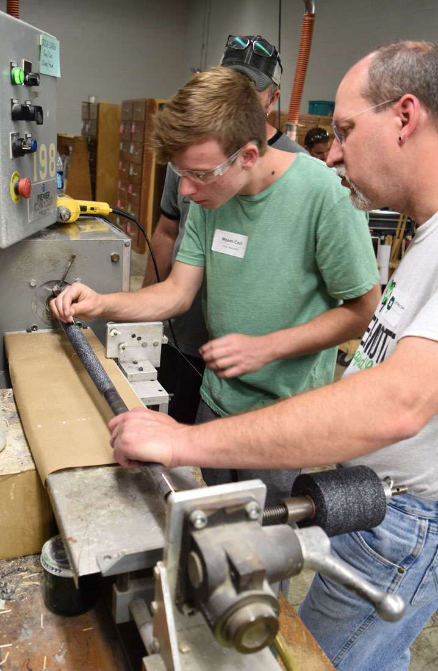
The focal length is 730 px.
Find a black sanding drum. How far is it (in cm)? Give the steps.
Position in the image: (343, 499)
Opposite edges: (291, 492), (385, 504)
Size in the image = √((385 - 291)² + (504 - 492)²) = 95 px
Actual size ≈ 14.5 cm
Depth = focal length × actual size / size in the image = 730 × 14.5 / 95 = 111.4 cm
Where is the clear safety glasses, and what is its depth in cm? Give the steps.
Position in the image: (213, 171)
Opposite edges: (180, 176), (257, 143)
Size in the image = √((257 - 180)² + (176 - 143)²) = 84 px
Actual size ≈ 17.8 cm
Depth = focal length × actual size / size in the image = 730 × 17.8 / 84 = 154.7 cm
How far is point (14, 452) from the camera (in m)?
1.31
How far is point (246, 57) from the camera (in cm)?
189.5
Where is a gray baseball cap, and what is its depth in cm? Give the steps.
Position in the image: (254, 60)
Opposite edges: (227, 40), (280, 78)
Size in the image = √((280 - 227)² + (78 - 40)²) = 65 px
Actual size ≈ 17.2 cm
Depth = focal length × actual size / size in the image = 730 × 17.2 / 65 = 193.2 cm
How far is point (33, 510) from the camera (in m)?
1.30
